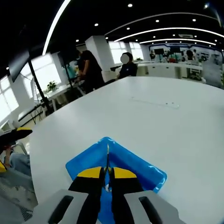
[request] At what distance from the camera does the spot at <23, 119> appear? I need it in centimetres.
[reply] 287.1 cm
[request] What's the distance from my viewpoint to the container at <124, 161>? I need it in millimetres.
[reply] 202 mm
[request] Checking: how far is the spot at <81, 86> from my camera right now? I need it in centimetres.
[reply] 222.9 cm
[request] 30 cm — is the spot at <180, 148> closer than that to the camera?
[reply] yes
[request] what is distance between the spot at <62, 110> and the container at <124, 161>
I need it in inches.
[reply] 24.5 in
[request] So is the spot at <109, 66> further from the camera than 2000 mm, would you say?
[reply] yes
